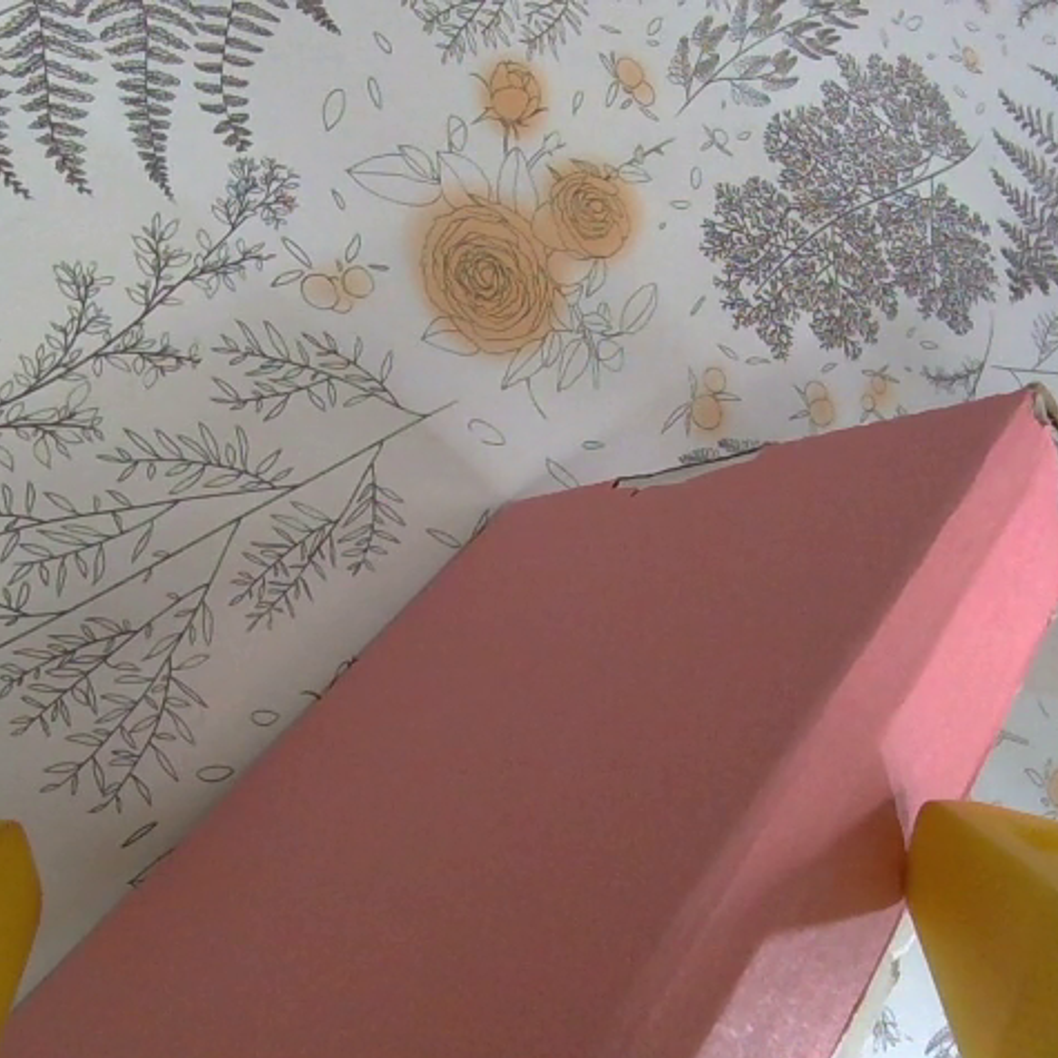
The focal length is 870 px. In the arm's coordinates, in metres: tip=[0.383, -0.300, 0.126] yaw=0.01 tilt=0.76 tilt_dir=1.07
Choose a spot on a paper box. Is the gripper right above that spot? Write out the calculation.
Paper box: at (591, 811)
Spot straight below the gripper: (372, 822)
Gap right in the image: about 0.014 m
Gap up in the image: about 0.004 m
Image right, in the arm's axes = (cos(yaw), sin(yaw)) = (cos(0.01), sin(0.01)) = (1.000, 0.010)
Image up, in the arm's axes = (-sin(yaw), cos(yaw)) = (-0.010, 1.000)
Move = gap right * image right + gap up * image up = 0.014 * (1.000, 0.010) + 0.004 * (-0.010, 1.000) = (0.014, 0.004) m
New position = tip + move = (0.383, -0.300) + (0.014, 0.004) = (0.397, -0.296) m
Length of the move = sqrt(0.014^2 + 0.004^2) = 0.015 m
Lined up (within 0.02 m)? 0.015 < 0.02, so yes
